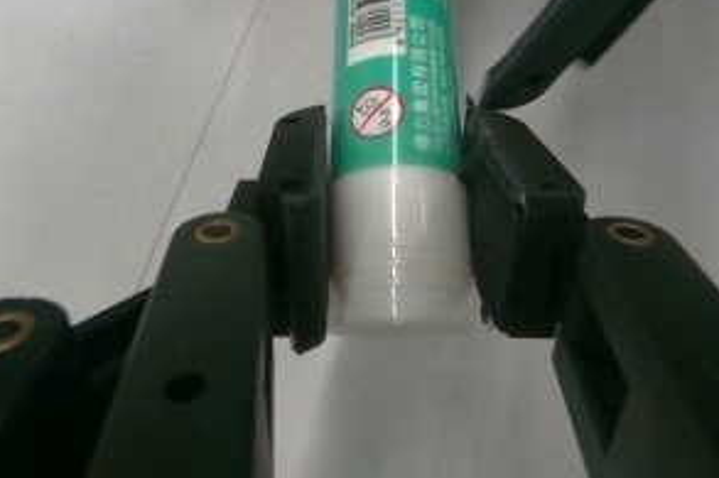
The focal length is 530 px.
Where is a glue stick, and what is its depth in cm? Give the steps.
Position in the image: (398, 251)
Edges: (334, 122), (457, 122)
Size in the image = 457 - 334 = 123 px
Real size ≈ 1.9 cm
Distance from the camera = focal length · real size / size in the image = 530 · 1.9 / 123 = 8.2 cm
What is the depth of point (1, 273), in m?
0.148
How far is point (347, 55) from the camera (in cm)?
8.9
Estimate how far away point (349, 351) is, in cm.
14.4
